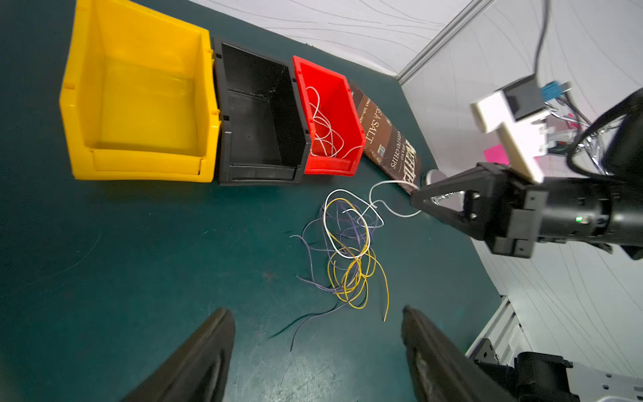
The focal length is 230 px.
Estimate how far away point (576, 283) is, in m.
0.54
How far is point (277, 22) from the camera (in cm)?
50.7
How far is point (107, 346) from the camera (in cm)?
19.9
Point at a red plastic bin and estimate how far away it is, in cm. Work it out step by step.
Pixel: (345, 149)
Endpoints: (326, 68), (337, 175)
Size in pixels = √((337 − 326)² + (175 − 68)²) = 108 px
Real size ≈ 18.4 cm
Depth = focal length × real size ÷ size in pixels = 230 × 18.4 ÷ 108 = 39.2 cm
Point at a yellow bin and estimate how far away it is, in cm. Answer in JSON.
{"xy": [139, 111], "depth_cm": 28.2}
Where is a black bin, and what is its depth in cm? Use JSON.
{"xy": [264, 148], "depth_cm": 36.6}
